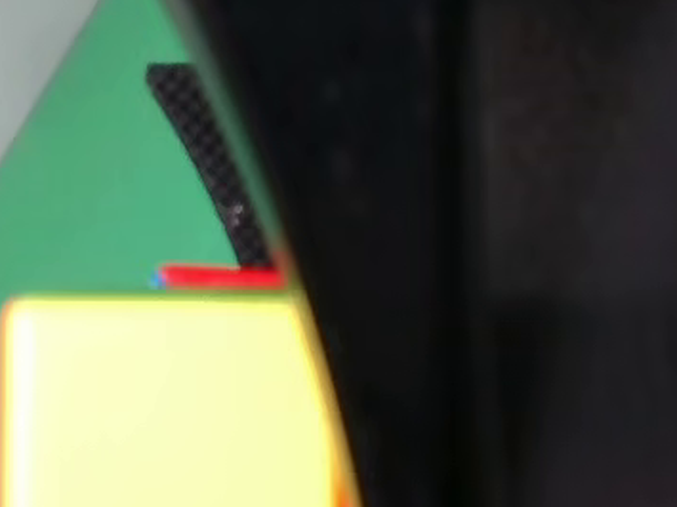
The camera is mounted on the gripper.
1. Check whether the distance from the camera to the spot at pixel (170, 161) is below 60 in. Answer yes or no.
Yes.
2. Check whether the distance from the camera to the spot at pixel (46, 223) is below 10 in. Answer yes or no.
No.
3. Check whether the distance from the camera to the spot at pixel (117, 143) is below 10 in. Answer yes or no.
No.
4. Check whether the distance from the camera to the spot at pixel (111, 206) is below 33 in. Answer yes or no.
Yes.
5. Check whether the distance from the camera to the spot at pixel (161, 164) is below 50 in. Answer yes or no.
Yes.
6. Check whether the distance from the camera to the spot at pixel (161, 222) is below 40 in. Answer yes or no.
Yes.
